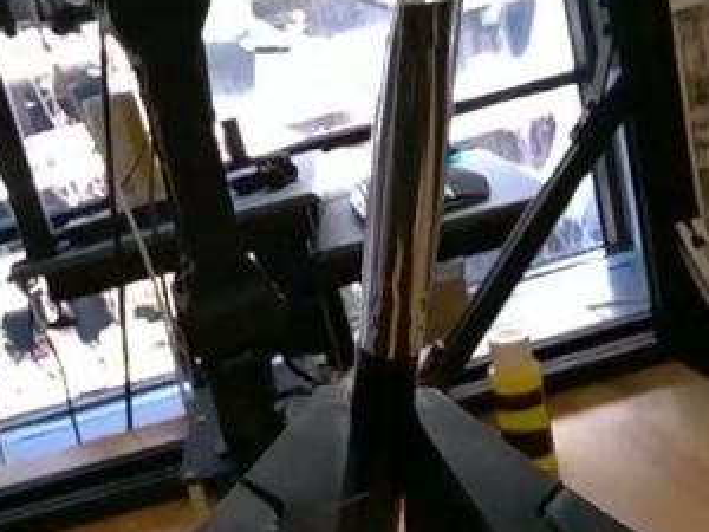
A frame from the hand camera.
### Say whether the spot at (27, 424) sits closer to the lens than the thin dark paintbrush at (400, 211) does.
no

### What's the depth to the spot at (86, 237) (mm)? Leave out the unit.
1108

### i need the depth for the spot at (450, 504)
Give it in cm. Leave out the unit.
7.6

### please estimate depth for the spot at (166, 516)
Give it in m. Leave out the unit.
0.580

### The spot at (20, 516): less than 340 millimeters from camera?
no

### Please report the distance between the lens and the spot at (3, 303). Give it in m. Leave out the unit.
3.086

